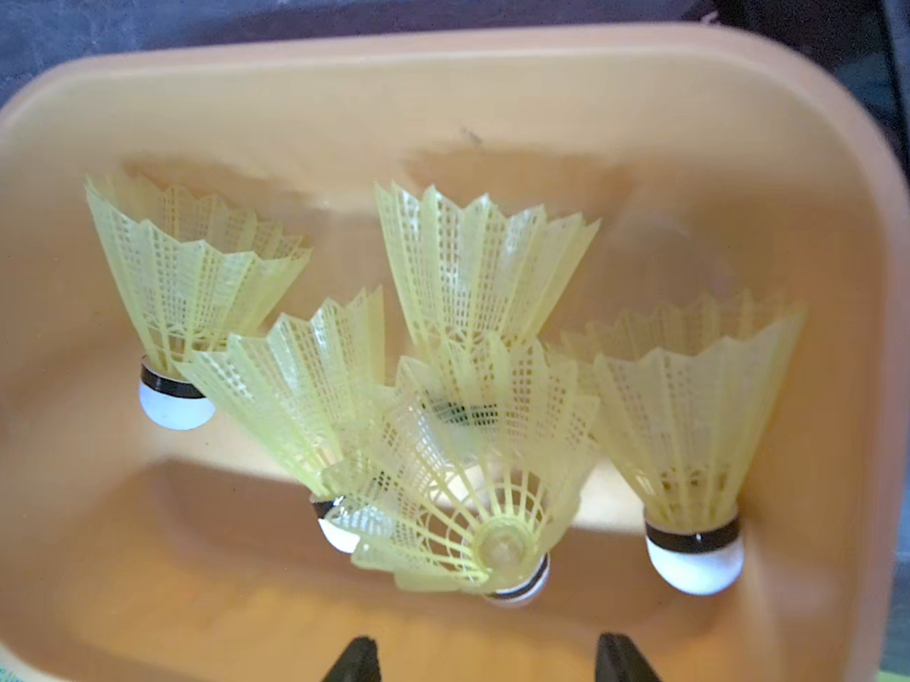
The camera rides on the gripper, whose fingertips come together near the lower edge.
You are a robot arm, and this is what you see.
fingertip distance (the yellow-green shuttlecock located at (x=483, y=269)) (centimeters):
8.4
